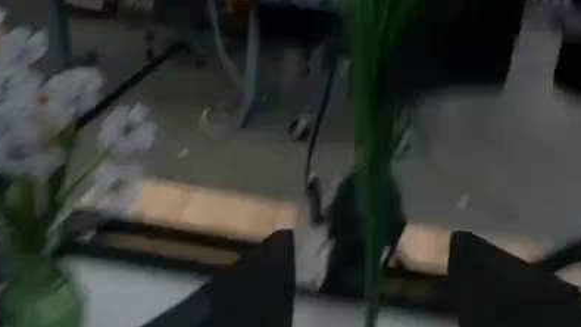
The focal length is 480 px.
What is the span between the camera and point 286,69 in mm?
3581

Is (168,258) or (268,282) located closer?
(268,282)

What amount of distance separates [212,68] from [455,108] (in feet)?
5.986

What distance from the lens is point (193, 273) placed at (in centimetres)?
61.7

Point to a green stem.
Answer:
(372, 199)

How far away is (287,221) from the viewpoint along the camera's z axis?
0.719 meters

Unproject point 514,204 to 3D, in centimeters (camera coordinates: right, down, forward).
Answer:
(116.9, 21.1, 238.7)

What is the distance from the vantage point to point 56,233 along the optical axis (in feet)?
1.482

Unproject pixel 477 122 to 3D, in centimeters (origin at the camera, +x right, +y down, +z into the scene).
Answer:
(130.9, -28.4, 323.7)

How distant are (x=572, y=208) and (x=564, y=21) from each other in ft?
8.643

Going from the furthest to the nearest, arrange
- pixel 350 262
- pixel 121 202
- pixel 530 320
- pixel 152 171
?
1. pixel 152 171
2. pixel 350 262
3. pixel 121 202
4. pixel 530 320

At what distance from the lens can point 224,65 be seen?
3477 millimetres

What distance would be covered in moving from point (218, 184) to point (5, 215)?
1.918 m

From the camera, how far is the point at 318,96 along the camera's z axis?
3.347 m

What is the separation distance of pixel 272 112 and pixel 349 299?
2527 mm

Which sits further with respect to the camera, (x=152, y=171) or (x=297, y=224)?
(x=152, y=171)

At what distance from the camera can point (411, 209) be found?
225.6 centimetres

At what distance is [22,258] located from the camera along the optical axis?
44.0 centimetres
